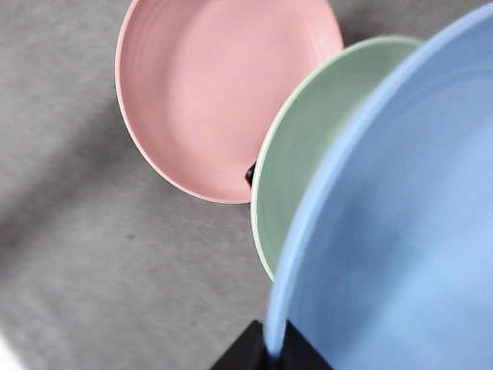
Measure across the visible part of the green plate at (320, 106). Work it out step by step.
Physical span ≈ 14.0 cm
Edges: (253, 230), (373, 38)
Span in pixels = √((373 − 253)² + (230 − 38)²) = 226 px
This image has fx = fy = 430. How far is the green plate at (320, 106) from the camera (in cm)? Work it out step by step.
Depth = focal length × physical span ÷ span in pixels = 430 × 14.0 ÷ 226 = 26.6 cm
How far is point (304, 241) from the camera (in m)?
0.105
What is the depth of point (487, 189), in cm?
14.6
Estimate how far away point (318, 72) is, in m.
0.259
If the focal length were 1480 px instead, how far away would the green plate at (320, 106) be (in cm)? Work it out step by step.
Depth = focal length × physical span ÷ span in pixels = 1480 × 14.0 ÷ 226 = 91.7 cm
